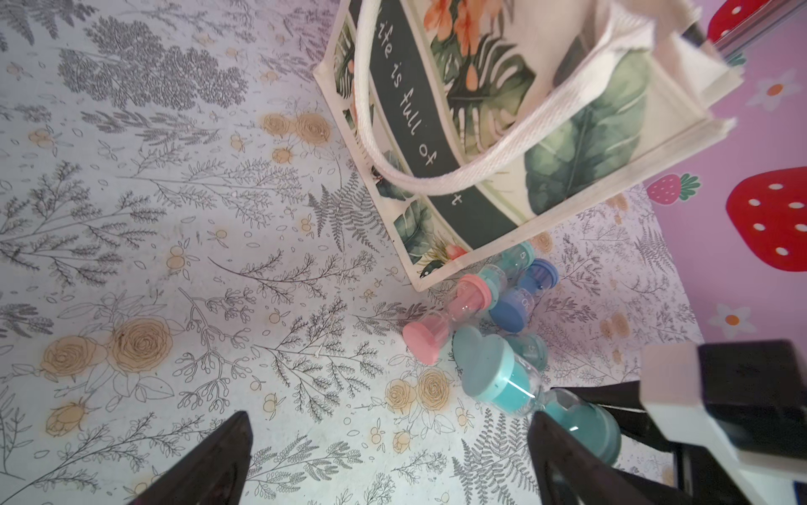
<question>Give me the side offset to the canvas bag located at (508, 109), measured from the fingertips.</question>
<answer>right: 7.3 centimeters</answer>
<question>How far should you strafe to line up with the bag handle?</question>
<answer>right: 10.1 centimeters</answer>
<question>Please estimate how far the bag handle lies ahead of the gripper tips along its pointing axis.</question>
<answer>8.9 centimeters</answer>
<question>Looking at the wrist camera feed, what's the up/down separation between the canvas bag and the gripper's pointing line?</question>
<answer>up: 8.7 centimeters</answer>
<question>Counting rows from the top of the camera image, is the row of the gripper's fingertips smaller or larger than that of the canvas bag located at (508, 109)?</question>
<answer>larger</answer>
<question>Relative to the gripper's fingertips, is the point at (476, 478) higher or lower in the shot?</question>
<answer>lower</answer>
